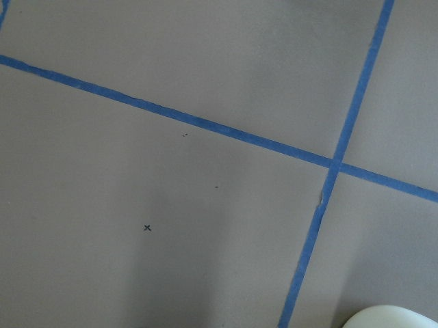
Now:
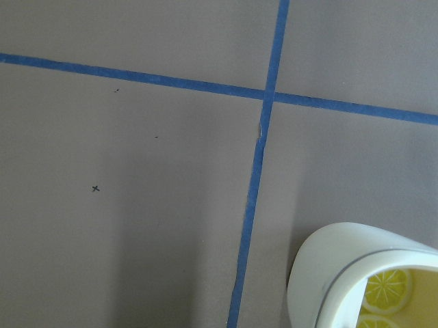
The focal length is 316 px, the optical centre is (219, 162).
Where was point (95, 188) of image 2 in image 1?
[147, 227]
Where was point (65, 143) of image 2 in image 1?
[125, 177]
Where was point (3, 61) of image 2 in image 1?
[78, 87]
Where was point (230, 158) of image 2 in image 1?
[287, 221]
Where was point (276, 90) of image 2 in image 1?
[343, 161]
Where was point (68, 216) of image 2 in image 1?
[116, 251]
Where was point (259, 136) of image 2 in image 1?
[320, 203]
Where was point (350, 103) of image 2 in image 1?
[415, 186]
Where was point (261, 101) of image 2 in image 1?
[327, 169]
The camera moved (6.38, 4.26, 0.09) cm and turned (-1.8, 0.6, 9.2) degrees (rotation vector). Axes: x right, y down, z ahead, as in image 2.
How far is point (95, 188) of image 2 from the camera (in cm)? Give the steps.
In image 1: (147, 227)
Lens distortion: small
Corrected for the turn = (147, 227) rotated by (1.8, -0.6, -9.2) degrees = (154, 228)
Shift in x = 154 - 95 = 59 px
Pixels from centre = 154 - 219 = -65 px
Depth = (focal length * move right - pixels from centre * move ahead) / shift = (316 * 6.38 - (-65) * 0.09) / 59 = (2016.08 - (-5.85)) / 59 = 2021.93 / 59 = 34.3 cm
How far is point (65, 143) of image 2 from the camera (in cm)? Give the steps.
In image 1: (125, 177)
Lens distortion: small
Corrected for the turn = (125, 177) rotated by (1.8, -0.6, -9.2) degrees = (124, 182)
Shift in x = 124 - 65 = 59 px
Pixels from centre = 124 - 219 = -95 px
Depth = (focal length * move right - pixels from centre * move ahead) / shift = (316 * 6.38 - (-95) * 0.09) / 59 = (2016.08 - (-8.55)) / 59 = 2024.63 / 59 = 34.3 cm
